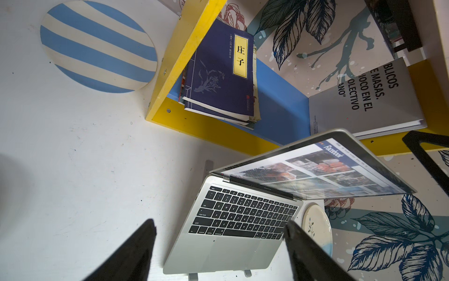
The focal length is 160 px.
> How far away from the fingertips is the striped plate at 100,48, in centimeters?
About 42.8 cm from the striped plate at 100,48.
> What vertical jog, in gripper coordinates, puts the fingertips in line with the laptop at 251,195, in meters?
It's 0.168 m down in the gripper's frame.
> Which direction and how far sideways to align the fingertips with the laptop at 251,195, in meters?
Roughly 0.064 m right.
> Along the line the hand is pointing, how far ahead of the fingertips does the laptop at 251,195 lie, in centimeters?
Estimated 18.6 cm.
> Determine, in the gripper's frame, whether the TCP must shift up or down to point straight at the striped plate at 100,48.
Go up.
